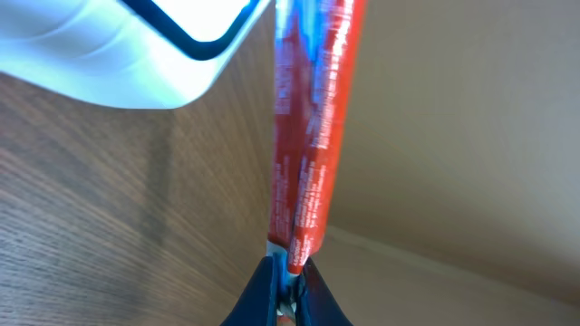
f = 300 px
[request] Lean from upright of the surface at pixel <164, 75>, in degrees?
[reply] 49°.
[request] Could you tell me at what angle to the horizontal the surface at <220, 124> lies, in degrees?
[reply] 0°.
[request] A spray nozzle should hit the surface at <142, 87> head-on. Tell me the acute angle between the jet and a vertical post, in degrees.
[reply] 64°.
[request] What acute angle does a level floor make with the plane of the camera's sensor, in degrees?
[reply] 72°.
